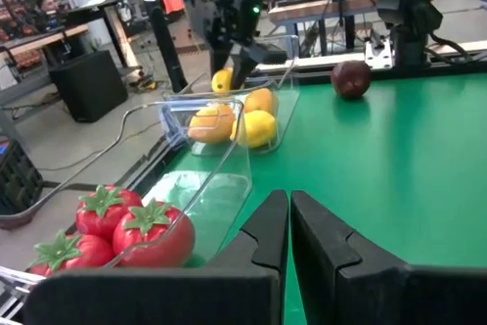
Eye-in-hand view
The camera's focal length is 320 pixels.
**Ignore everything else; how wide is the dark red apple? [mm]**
64 millimeters

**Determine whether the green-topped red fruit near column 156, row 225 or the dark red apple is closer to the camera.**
The green-topped red fruit

